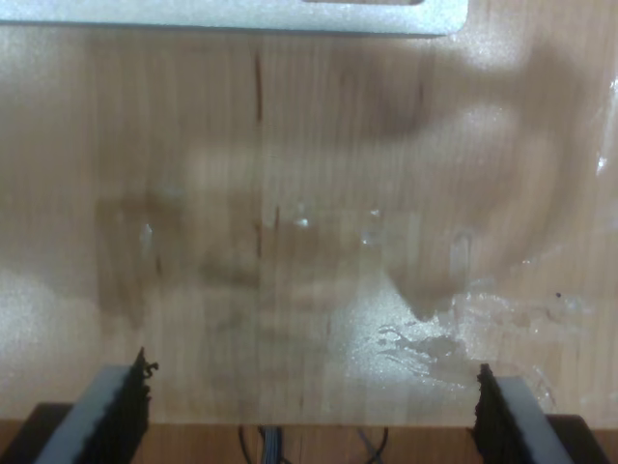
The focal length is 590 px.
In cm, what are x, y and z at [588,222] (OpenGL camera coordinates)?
(7.6, 0.2, -16.4)

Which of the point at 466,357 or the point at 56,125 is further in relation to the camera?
the point at 466,357

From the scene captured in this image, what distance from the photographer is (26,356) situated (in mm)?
169

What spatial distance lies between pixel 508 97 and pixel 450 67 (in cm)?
1.7

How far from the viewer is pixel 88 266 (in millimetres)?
163

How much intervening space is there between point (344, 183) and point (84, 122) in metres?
0.070

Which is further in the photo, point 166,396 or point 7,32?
point 166,396

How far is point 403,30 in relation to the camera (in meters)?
0.147

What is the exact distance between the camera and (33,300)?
0.542 ft

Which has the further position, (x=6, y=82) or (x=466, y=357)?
(x=466, y=357)

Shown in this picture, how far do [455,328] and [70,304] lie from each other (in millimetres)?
110

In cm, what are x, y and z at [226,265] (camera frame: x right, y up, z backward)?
(-2.5, -1.0, -16.4)

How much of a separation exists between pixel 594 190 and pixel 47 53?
0.485 ft

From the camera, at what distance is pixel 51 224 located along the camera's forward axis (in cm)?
16.0

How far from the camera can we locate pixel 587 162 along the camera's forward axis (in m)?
0.160

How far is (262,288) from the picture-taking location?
16.6 centimetres

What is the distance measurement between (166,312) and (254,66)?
0.072 m

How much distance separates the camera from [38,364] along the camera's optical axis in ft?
0.557

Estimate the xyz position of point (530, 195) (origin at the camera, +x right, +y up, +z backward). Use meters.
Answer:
(0.059, 0.009, -0.162)

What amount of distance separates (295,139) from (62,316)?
82 millimetres

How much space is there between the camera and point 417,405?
177 millimetres
